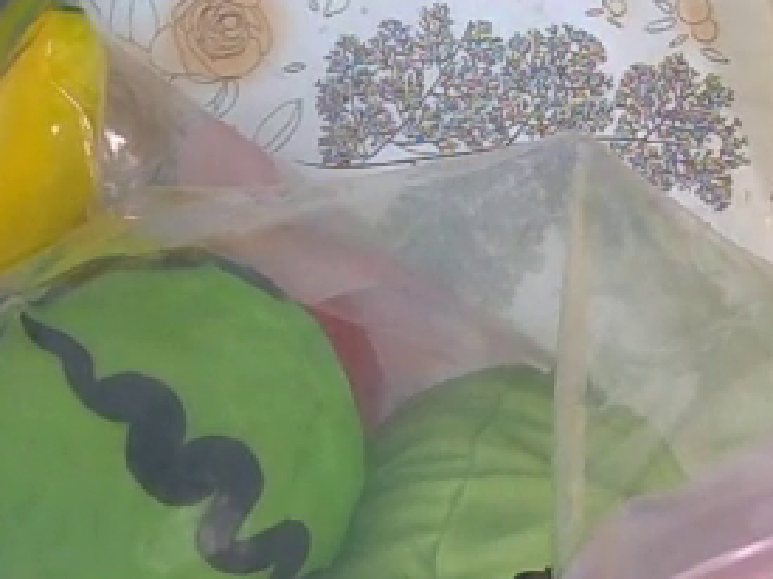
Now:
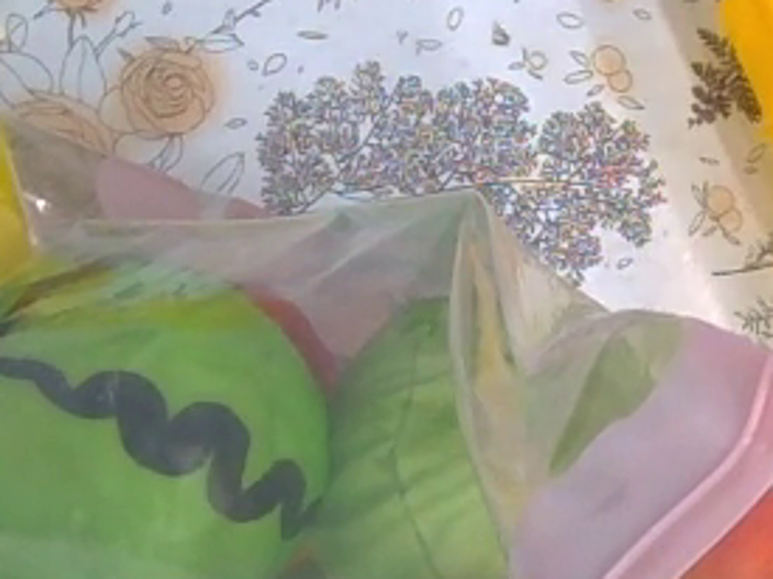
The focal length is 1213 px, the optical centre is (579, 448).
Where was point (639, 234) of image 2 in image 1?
[719, 197]
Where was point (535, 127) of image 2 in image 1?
[612, 80]
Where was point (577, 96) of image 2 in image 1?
[658, 47]
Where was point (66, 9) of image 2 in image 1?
out of view
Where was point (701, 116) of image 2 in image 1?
out of view
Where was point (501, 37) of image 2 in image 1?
out of view
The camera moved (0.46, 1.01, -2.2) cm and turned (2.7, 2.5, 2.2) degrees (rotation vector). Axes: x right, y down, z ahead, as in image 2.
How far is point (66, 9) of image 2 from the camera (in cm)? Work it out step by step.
Match in image 1: out of view, so can't triangulate
Estimated depth ≈ 35.7 cm
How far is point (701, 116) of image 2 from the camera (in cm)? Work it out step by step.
Match in image 1: out of view, so can't triangulate
Estimated depth ≈ 41.3 cm
